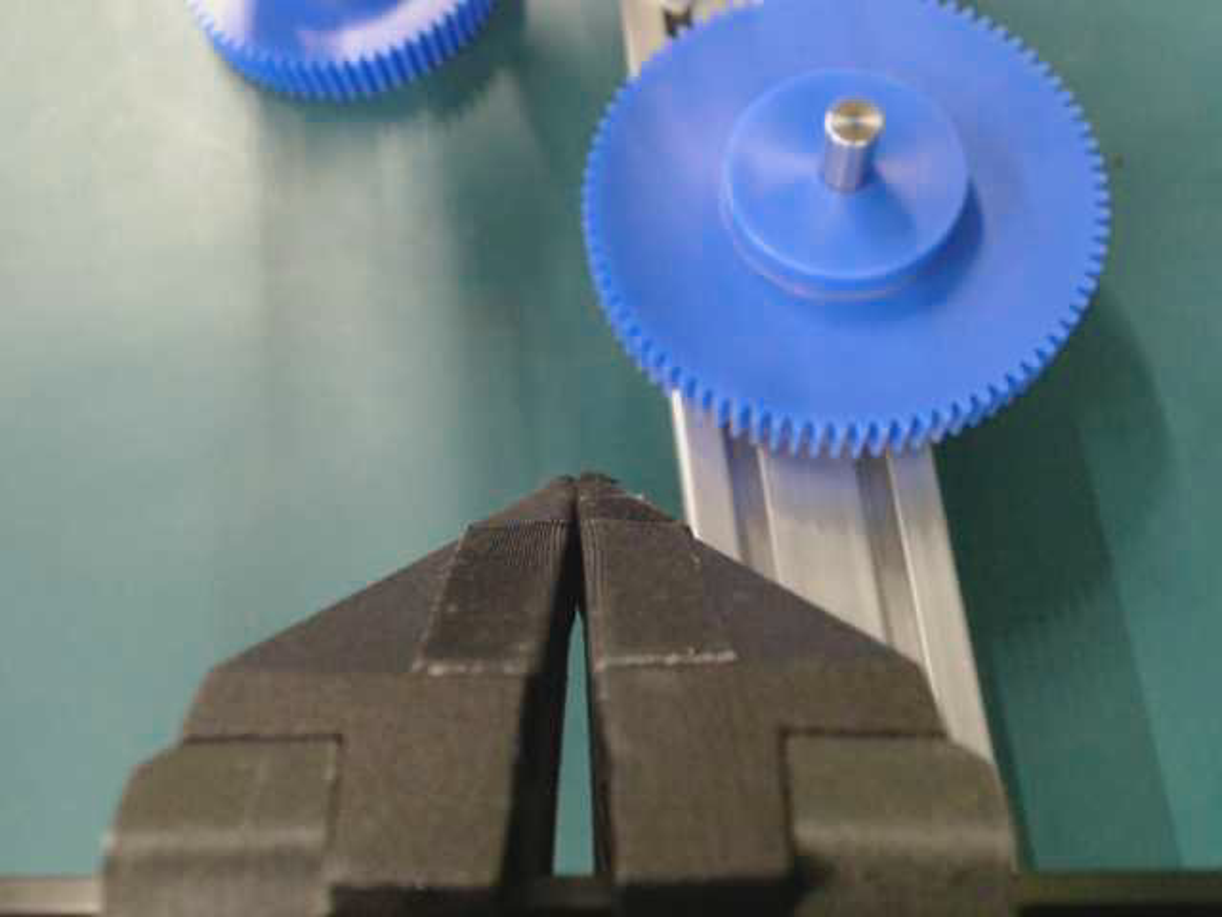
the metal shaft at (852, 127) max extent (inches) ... 0.8
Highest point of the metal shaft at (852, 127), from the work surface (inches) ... 3.2
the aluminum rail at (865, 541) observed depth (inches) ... 11.4
